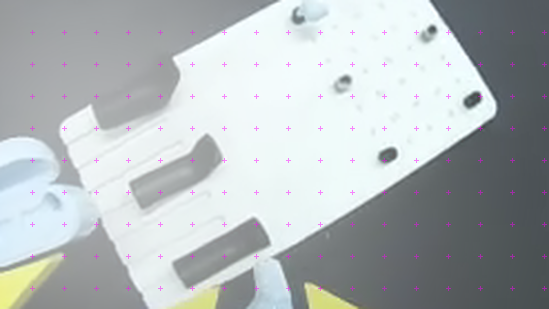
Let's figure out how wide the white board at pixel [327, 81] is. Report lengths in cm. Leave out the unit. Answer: 15.8
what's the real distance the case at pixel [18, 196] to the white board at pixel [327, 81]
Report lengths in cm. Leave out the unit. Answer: 23.3
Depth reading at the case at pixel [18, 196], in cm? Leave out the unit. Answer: 15.3
